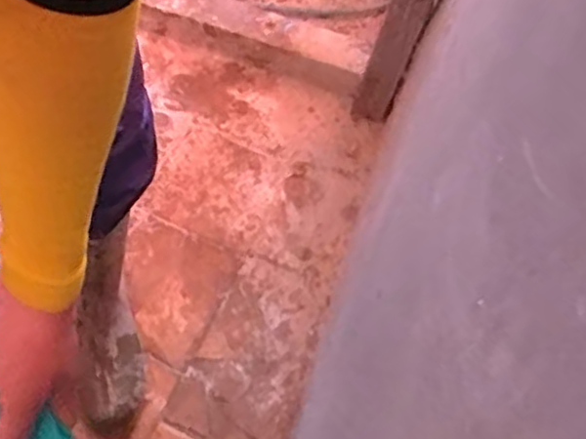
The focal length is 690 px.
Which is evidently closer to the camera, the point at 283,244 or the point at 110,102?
the point at 110,102

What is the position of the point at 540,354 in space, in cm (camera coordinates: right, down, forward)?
(7.9, 4.2, 24.9)

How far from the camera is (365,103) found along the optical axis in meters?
1.255

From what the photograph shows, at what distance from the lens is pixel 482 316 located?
32.6 cm

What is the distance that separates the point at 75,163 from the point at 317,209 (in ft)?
2.579

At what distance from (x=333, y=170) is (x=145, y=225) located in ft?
1.108

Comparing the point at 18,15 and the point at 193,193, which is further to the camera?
the point at 193,193

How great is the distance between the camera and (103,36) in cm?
33.5

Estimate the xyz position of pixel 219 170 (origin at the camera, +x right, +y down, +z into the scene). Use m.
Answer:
(-0.125, -0.084, 1.161)

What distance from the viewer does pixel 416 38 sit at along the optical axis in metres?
1.090

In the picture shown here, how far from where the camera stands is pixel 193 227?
3.582ft

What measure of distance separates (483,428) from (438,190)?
0.856 ft

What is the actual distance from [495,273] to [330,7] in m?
1.300

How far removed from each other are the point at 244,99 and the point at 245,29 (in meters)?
0.135

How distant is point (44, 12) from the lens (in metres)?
0.321

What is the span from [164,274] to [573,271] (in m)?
0.843

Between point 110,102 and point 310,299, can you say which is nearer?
point 110,102

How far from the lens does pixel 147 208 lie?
1090 millimetres

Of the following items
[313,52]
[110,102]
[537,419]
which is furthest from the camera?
[313,52]

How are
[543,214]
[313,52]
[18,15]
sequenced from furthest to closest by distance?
[313,52], [18,15], [543,214]

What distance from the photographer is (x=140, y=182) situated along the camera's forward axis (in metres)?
0.738

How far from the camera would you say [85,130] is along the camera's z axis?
36.9 cm

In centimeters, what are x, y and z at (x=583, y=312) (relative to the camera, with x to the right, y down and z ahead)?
(8.6, 2.6, 23.1)
